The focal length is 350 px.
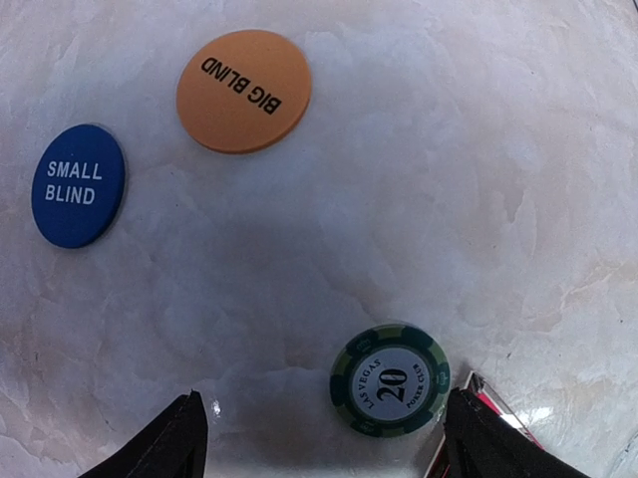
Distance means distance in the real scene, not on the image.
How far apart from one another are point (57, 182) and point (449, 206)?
0.481 feet

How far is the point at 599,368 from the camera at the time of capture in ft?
0.348

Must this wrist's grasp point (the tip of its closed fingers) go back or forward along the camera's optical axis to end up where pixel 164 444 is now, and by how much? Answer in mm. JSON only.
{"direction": "back", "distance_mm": 27}

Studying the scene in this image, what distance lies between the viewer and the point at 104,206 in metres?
0.110

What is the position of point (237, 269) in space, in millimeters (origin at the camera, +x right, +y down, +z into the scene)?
(-27, 10, 112)

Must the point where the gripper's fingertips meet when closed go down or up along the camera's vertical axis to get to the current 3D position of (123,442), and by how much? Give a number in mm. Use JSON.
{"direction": "down", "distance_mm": 30}

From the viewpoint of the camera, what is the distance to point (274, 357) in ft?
0.360

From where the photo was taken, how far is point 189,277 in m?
0.112

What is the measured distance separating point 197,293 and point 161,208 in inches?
1.25

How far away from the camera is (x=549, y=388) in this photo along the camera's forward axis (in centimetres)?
10.7

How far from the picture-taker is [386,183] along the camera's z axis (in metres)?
0.112

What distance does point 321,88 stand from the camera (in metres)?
0.114

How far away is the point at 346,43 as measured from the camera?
0.115 m

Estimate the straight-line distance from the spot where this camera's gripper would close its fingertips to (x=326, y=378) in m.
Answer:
0.016

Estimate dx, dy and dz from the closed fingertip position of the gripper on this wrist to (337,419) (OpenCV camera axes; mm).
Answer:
(5, 10, 14)

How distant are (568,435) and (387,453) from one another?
0.263ft

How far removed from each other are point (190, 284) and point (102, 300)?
3.8cm

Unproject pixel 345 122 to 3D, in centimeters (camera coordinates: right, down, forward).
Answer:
(0.8, -3.9, 11.3)

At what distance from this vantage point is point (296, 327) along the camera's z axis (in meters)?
0.110

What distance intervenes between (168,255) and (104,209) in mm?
31

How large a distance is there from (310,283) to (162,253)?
51mm

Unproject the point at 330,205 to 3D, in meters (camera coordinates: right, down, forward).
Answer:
(0.003, -0.011, 0.112)
